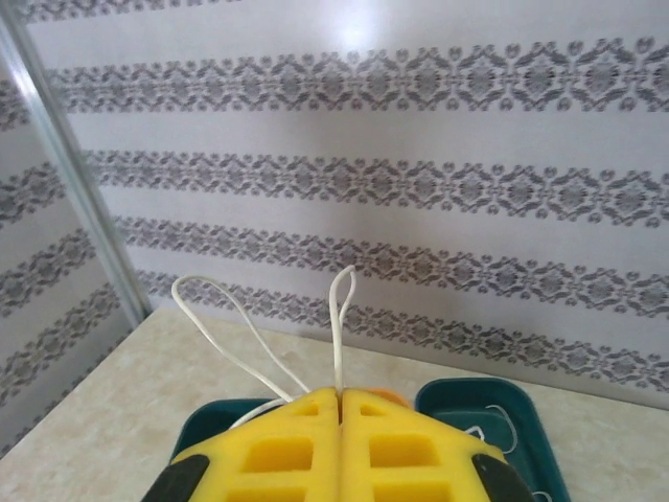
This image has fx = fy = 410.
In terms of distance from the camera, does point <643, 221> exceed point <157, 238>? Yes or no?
No
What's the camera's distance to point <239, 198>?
Approximately 67.9 cm
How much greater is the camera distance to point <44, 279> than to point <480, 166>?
Approximately 22.2 cm
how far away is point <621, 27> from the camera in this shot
Approximately 39.5 cm
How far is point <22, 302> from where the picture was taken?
Approximately 70.7 cm
